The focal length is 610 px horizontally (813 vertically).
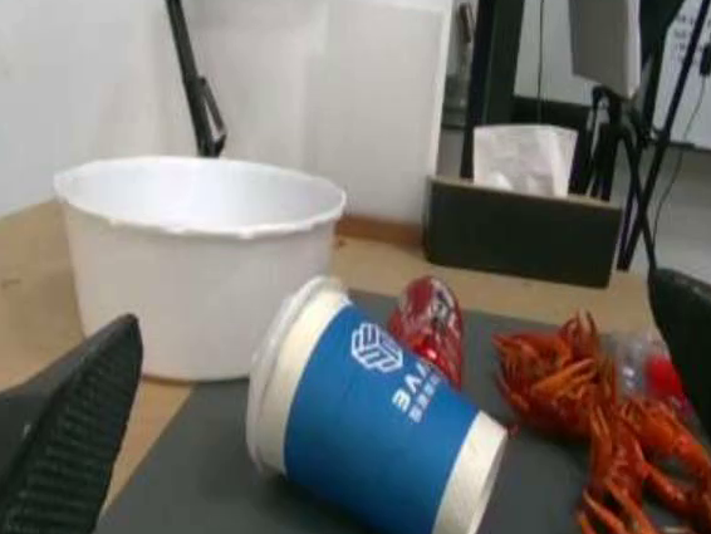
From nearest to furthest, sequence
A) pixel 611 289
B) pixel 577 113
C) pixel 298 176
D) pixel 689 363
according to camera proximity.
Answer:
1. pixel 689 363
2. pixel 298 176
3. pixel 611 289
4. pixel 577 113

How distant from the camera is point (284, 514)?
12.73 inches

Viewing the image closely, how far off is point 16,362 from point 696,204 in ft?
9.71

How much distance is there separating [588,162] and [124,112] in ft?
6.29

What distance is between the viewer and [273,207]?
57.8cm

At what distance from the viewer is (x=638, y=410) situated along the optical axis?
39.6 centimetres

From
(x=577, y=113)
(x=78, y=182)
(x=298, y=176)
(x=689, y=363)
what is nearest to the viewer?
(x=689, y=363)

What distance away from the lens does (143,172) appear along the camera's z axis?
56.2 centimetres

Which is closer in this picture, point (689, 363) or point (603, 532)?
point (689, 363)

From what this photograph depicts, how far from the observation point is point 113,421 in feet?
0.33

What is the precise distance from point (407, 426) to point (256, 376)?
0.08 m

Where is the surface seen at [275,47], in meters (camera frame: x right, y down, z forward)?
(-0.111, -0.230, 0.855)

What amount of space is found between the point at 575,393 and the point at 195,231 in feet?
0.88

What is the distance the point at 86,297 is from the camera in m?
0.44

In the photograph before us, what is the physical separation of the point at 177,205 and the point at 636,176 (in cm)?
192.3

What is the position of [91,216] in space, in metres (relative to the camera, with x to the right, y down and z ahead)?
(-0.173, -0.024, 0.397)

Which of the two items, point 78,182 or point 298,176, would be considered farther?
point 298,176

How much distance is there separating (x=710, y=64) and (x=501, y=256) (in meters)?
2.21

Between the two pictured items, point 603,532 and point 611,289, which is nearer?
point 603,532

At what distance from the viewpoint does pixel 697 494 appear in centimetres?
35.3

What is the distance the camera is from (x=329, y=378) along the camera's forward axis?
302mm

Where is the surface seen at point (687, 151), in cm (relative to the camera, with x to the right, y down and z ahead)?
(139.4, -36.2, 258.5)

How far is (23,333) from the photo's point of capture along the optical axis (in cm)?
47.2
